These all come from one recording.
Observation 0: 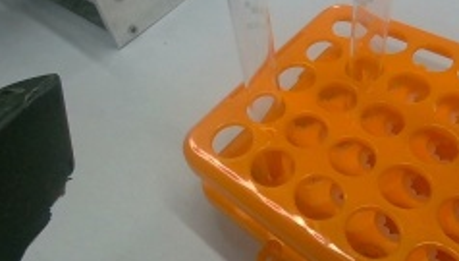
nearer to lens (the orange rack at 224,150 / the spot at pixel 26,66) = orange rack at 224,150
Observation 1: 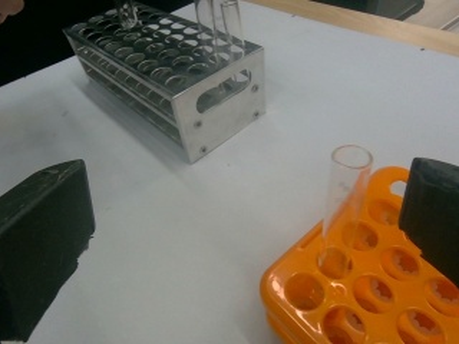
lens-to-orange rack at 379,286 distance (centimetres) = 15.4
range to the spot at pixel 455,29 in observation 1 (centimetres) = 175.1
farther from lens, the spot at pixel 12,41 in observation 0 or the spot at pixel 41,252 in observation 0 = spot at pixel 12,41 in observation 0
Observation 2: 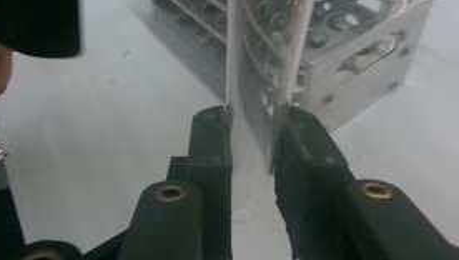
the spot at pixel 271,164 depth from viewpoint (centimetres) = 9.3
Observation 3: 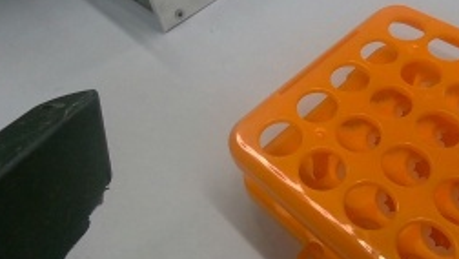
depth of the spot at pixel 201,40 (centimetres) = 28.7
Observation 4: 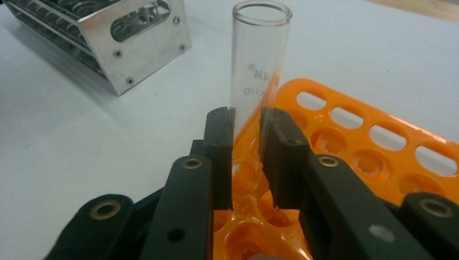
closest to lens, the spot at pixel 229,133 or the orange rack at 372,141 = spot at pixel 229,133
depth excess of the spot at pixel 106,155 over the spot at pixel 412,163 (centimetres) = 7.3
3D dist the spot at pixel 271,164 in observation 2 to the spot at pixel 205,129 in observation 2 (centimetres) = 1.9
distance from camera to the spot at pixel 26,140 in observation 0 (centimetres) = 7.2
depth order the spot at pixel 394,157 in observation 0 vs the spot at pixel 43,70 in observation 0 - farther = spot at pixel 43,70 in observation 0
